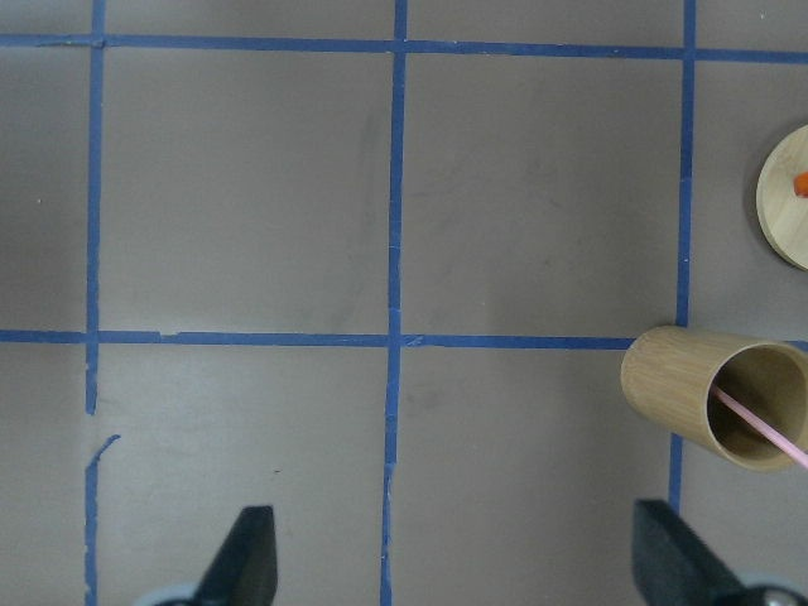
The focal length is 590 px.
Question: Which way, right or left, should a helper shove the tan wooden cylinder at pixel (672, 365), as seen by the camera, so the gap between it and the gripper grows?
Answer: right

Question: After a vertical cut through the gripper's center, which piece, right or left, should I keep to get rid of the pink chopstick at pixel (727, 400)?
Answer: left

